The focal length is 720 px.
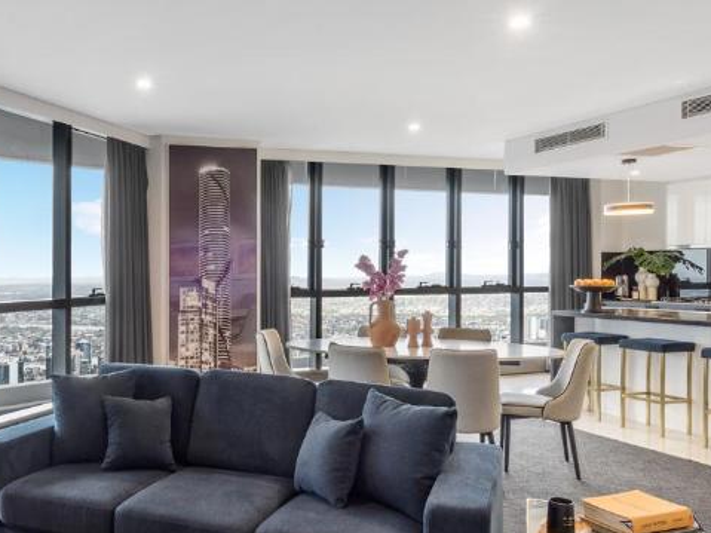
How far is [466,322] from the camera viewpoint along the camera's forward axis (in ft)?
29.0

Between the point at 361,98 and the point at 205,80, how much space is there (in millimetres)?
1241

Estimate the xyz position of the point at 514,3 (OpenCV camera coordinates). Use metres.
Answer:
(0.74, -1.26, 3.72)

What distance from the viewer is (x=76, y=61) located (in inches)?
174

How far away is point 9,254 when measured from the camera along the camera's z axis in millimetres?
5052

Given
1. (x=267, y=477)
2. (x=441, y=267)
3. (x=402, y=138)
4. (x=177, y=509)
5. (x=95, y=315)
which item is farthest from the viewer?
(x=441, y=267)

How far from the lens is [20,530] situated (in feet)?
9.03

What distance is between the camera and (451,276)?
8.72 m

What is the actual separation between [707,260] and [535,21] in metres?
5.55

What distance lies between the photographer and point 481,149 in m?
7.89

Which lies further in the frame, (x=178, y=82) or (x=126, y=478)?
(x=178, y=82)

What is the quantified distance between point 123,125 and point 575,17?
3885mm

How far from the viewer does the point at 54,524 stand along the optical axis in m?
2.66

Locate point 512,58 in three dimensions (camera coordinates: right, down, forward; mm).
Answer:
(920, -1244, 4616)

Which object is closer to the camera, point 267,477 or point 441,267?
point 267,477

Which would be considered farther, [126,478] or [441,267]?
[441,267]

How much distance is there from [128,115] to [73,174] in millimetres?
671

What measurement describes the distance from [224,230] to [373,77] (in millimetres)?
2472

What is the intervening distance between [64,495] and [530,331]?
24.2ft

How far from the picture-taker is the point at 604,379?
273 inches

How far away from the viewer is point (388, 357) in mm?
4960

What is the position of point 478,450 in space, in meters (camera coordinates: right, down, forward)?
(0.48, 0.75, 2.95)

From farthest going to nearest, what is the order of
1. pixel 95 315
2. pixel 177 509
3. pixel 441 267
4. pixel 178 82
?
pixel 441 267, pixel 95 315, pixel 178 82, pixel 177 509
